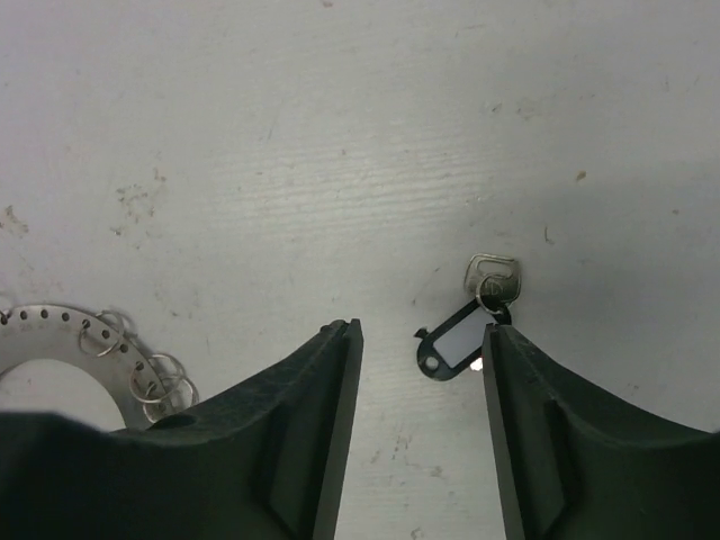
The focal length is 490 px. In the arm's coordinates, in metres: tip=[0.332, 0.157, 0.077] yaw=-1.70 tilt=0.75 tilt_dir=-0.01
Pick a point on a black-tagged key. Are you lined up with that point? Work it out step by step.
Black-tagged key: pixel (451, 345)
Spot straight below the gripper: (439, 290)
Error right in the image ≈ 0.006 m
Error up in the image ≈ -0.025 m
Image right, in the arm's axes = (cos(yaw), sin(yaw)) = (cos(-1.70), sin(-1.70)) = (-0.129, -0.992)
Image up, in the arm's axes = (-sin(yaw), cos(yaw)) = (0.992, -0.129)
Move = error right · image right + error up · image up = 0.006 · (-0.129, -0.992) + (-0.025) · (0.992, -0.129) = (-0.026, -0.003) m
Goal = tip + move = (0.332, 0.157) + (-0.026, -0.003) = (0.306, 0.154) m
Length of the move = √((-0.026)² + (-0.003)²) = 0.026 m
Lined up (within 0.02 m)? 0.026 ≥ 0.02, so no
